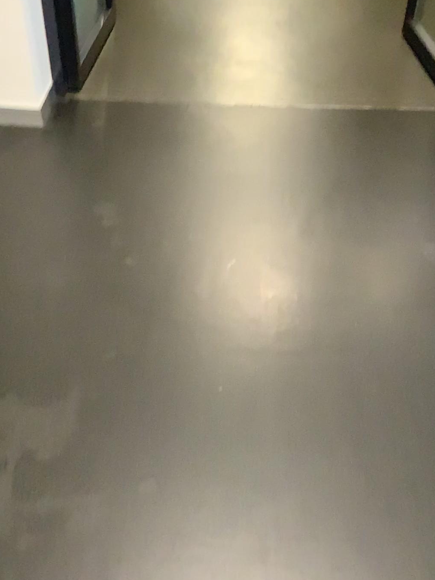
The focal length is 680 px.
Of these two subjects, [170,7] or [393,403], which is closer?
[393,403]

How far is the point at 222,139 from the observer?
2.95 metres

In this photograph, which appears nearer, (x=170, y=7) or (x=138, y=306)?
(x=138, y=306)

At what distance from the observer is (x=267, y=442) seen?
1.72 m

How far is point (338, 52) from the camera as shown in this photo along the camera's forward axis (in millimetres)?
3706

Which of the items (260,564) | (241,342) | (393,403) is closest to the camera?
(260,564)

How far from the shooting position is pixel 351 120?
310 centimetres

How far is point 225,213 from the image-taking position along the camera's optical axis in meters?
2.49

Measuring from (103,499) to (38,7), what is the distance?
2.05 m

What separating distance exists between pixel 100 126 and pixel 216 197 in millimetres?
768

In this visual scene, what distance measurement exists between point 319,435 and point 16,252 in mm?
1180

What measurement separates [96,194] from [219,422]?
3.81 feet

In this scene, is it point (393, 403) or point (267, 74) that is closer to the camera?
point (393, 403)

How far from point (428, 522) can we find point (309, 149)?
1.74 metres

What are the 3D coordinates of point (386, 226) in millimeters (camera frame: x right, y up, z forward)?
(605, 227, 2448)

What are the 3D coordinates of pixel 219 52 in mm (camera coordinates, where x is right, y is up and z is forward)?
(9, 1259, 3665)

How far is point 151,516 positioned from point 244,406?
398 mm

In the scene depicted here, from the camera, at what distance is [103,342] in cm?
198

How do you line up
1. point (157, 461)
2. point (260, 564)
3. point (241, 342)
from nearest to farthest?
point (260, 564), point (157, 461), point (241, 342)

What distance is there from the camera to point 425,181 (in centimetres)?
269

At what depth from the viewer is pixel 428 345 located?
1996mm

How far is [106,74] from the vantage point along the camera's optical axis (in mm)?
3463

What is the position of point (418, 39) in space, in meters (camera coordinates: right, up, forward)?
(1.11, 1.39, 3.81)
